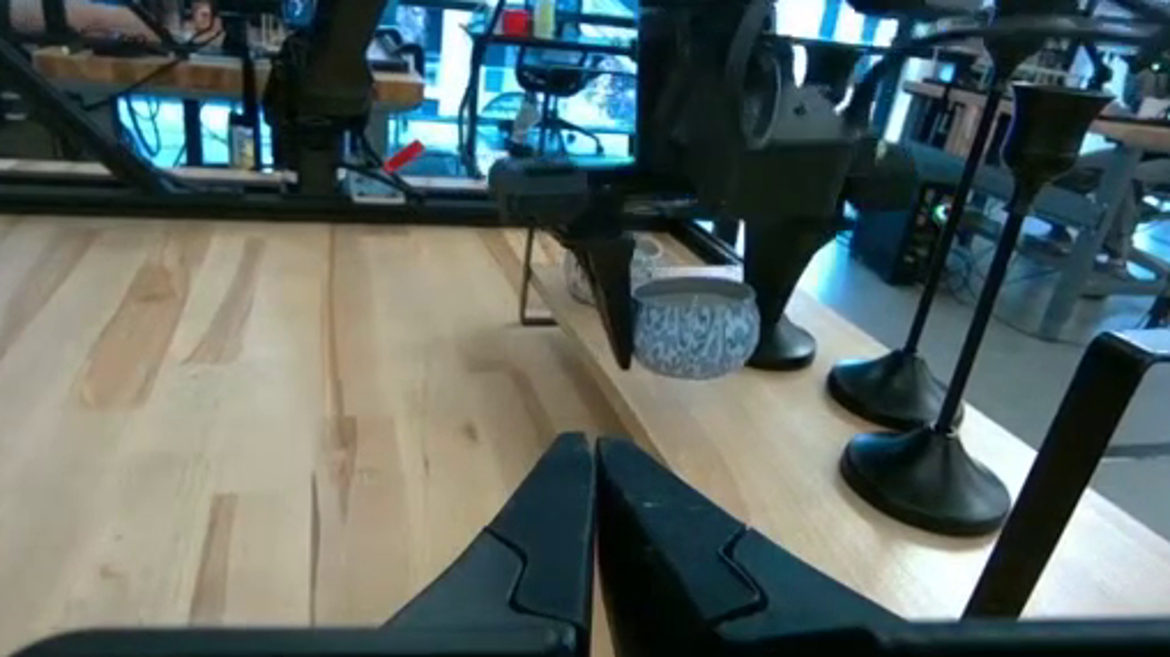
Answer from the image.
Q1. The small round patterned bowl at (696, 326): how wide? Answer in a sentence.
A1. The real-world width of the small round patterned bowl at (696, 326) is close to 2.1 inches.

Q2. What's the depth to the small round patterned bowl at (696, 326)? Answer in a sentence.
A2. Looking through the camera, the small round patterned bowl at (696, 326) is about 12.7 inches away.

